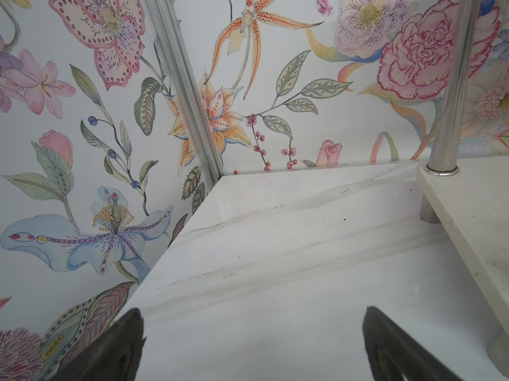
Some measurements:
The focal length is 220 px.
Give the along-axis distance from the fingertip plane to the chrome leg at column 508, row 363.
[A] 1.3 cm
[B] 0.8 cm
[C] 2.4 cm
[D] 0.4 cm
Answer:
[C]
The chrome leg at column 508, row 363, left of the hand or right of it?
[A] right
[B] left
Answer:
[A]
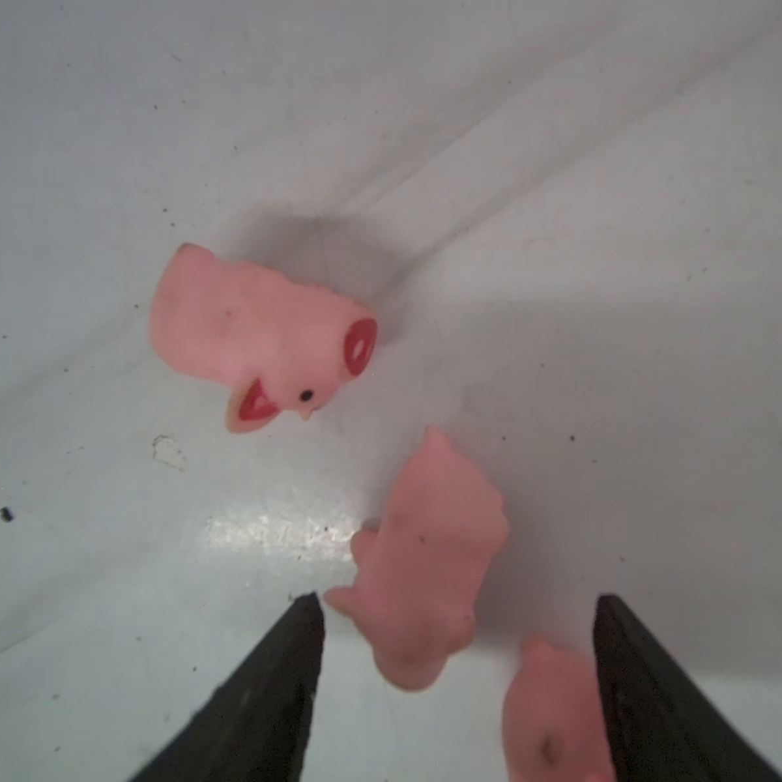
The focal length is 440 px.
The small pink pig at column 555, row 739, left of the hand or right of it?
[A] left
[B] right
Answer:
[B]
